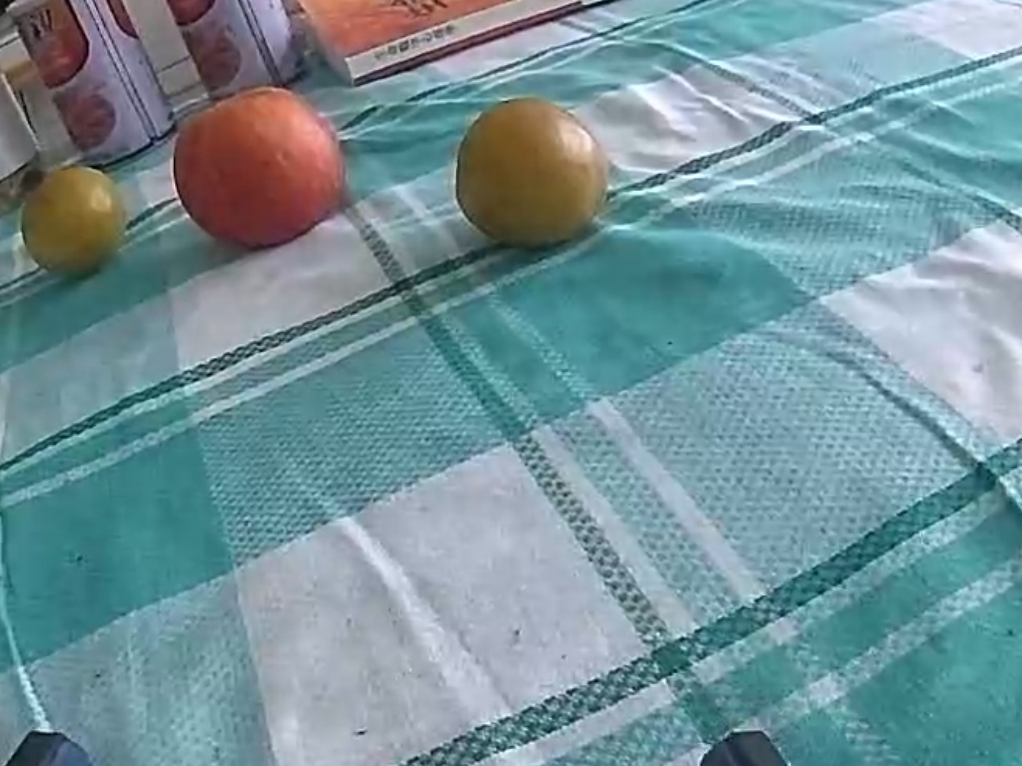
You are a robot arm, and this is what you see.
To drag the red apple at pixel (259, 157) away from the centre of the photo, which way should it be pulled, right or left?
1. left
2. right
1
In top-left-origin pixel coordinates, would checking whether the y of the book is below the y of the yellow round fruit at pixel (526, 171) numerically return true?
1. no
2. yes
2
If a laser dot intended for the yellow round fruit at pixel (526, 171) fell on the red apple, would the dot be off to the left or right of where it should be?
1. left
2. right
1
Would a student be correct in claiming the camera is closer to the yellow round fruit at pixel (526, 171) than to the book?
1. yes
2. no
1
In top-left-origin pixel coordinates, would checking whether the y of the book exceeds the y of the yellow round fruit at pixel (526, 171) return true?
1. no
2. yes
1
